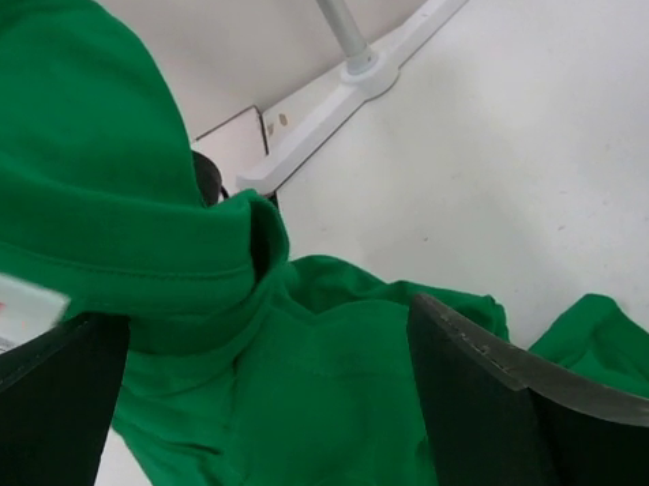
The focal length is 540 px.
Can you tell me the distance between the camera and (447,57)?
548 mm

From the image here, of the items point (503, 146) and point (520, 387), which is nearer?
point (520, 387)

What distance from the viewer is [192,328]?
16.3 cm

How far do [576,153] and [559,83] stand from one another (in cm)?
8.3

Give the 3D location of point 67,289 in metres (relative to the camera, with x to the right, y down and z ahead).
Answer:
(-0.062, 0.011, 0.126)

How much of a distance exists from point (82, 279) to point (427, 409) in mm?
88

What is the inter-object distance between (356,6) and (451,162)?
0.286 metres

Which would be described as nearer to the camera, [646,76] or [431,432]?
[431,432]

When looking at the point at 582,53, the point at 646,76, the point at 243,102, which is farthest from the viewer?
the point at 243,102

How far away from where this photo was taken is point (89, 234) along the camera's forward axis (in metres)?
0.126

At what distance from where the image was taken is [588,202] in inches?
14.29

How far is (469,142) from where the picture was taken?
0.455m

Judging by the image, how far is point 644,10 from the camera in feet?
1.472

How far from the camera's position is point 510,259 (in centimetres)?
36.6

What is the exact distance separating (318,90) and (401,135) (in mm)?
180

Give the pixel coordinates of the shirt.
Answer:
[312, 358]

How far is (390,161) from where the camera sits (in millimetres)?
493

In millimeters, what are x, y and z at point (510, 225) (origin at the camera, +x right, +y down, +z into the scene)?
(129, -12, 383)
